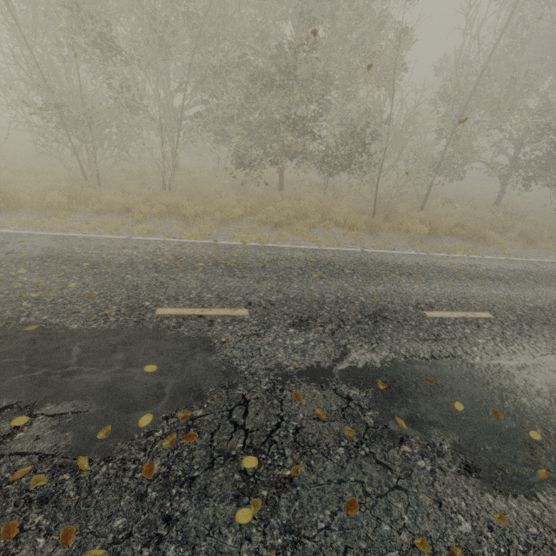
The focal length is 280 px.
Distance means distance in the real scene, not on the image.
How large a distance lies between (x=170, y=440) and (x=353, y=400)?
7.00 feet

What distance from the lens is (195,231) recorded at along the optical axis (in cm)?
861

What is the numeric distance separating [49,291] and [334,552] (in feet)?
17.6

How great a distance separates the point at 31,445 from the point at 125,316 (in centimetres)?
199

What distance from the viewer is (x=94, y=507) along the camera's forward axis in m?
2.29

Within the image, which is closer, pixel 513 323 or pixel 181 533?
pixel 181 533

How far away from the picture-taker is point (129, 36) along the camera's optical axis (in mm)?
9844

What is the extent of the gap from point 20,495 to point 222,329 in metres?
2.61

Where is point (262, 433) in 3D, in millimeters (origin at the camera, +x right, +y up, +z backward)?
(-163, -1673, -2982)

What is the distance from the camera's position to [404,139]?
11.5 meters

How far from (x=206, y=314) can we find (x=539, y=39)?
25.0m

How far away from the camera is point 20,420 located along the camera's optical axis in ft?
9.16

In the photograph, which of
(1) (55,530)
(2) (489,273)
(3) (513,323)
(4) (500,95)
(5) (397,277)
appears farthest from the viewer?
(4) (500,95)

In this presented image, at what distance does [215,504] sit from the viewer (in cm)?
240

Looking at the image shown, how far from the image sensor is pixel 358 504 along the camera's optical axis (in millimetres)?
2531

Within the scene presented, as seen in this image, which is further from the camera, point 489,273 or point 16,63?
point 16,63

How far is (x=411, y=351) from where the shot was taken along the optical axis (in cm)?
442

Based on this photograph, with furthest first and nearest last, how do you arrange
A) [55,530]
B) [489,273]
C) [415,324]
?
[489,273]
[415,324]
[55,530]

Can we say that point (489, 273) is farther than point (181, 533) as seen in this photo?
Yes

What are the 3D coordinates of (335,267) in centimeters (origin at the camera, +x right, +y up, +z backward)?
(148, 28, -710)

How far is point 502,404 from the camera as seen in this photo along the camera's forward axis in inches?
146

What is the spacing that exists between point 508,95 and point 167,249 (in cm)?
1956
